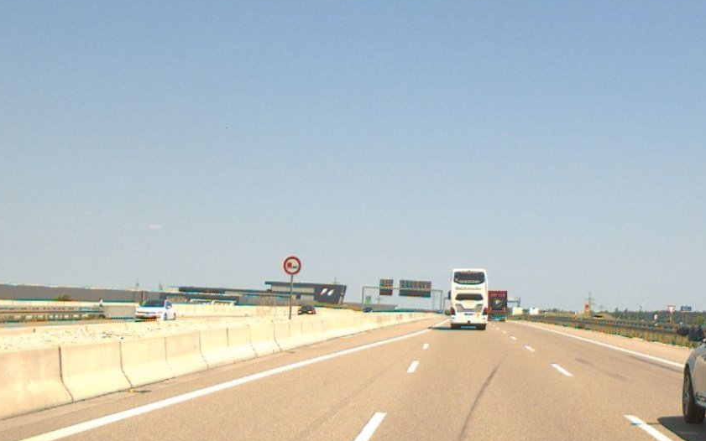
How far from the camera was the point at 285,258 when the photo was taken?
55728 millimetres

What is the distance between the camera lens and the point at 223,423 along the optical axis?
1718 centimetres

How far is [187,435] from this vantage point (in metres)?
15.5

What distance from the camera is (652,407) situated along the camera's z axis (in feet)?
66.7

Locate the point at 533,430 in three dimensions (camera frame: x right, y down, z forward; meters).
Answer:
(2.22, 2.47, 16.51)

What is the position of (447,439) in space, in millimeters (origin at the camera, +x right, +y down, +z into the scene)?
(1056, 2369, 15251)

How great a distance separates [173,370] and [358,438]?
41.7 ft

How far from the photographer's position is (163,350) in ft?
89.4

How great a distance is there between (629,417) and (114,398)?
8130 millimetres

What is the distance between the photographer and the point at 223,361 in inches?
1287

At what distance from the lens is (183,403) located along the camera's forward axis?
67.4 feet

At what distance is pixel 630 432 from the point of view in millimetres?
16435

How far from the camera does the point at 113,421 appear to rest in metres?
17.3

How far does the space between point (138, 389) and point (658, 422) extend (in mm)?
9883

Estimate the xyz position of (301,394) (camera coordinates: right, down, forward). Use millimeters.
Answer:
(-852, 2796, 22951)
